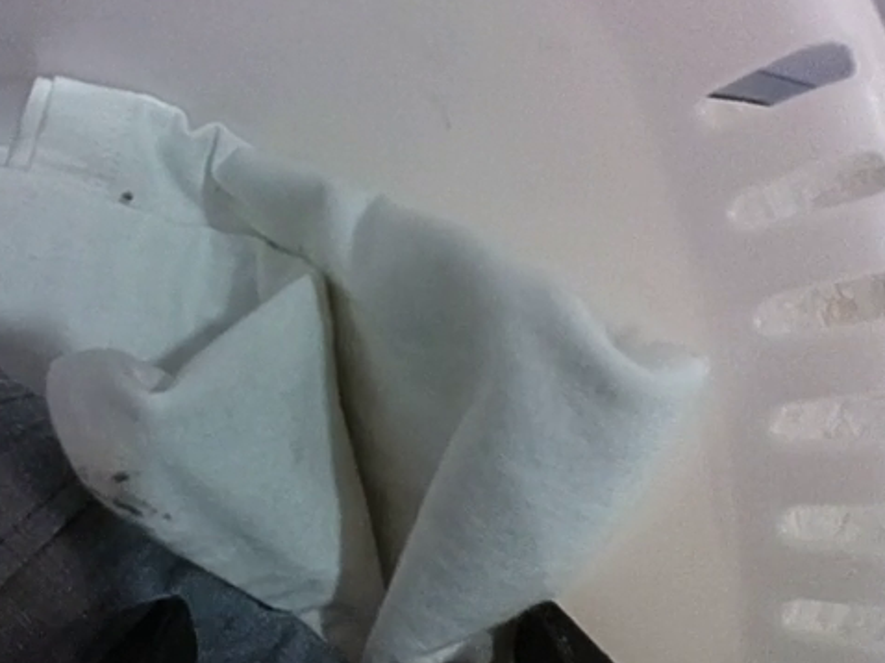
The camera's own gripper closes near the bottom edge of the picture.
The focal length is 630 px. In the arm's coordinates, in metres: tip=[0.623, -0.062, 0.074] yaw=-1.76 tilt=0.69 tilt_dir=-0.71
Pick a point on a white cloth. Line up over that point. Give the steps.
White cloth: pixel (511, 426)
Going straight down, the gripper lands at: (324, 611)
Error right in the picture: about 0.015 m
Error up in the picture: about 0.034 m
Picture right, in the arm's axes = (cos(yaw), sin(yaw)) = (cos(-1.76), sin(-1.76)) = (-0.188, -0.982)
Picture up, in the arm's axes = (-sin(yaw), cos(yaw)) = (0.982, -0.188)
Move = error right * picture right + error up * picture up = 0.015 * (-0.188, -0.982) + 0.034 * (0.982, -0.188) = (0.031, -0.021) m
Goal = tip + move = (0.623, -0.062) + (0.031, -0.021) = (0.654, -0.083) m
Length of the move = sqrt(0.031^2 + (-0.021)^2) = 0.037 m
Already lined up (within 0.02 m)? 0.037 >= 0.02, so no
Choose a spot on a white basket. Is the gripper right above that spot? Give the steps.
White basket: pixel (498, 50)
Going straight down, the gripper lands at: (324, 611)
Error right in the picture: about 0.084 m
Error up in the picture: about 0.163 m
Picture right, in the arm's axes = (cos(yaw), sin(yaw)) = (cos(-1.76), sin(-1.76)) = (-0.188, -0.982)
Picture up, in the arm's axes = (-sin(yaw), cos(yaw)) = (0.982, -0.188)
Move = error right * picture right + error up * picture up = 0.084 * (-0.188, -0.982) + 0.163 * (0.982, -0.188) = (0.144, -0.113) m
Goal = tip + move = (0.623, -0.062) + (0.144, -0.113) = (0.767, -0.175) m
Length of the move = sqrt(0.144^2 + (-0.113)^2) = 0.183 m
Lined up (within 0.02 m)? 0.183 >= 0.02, so no
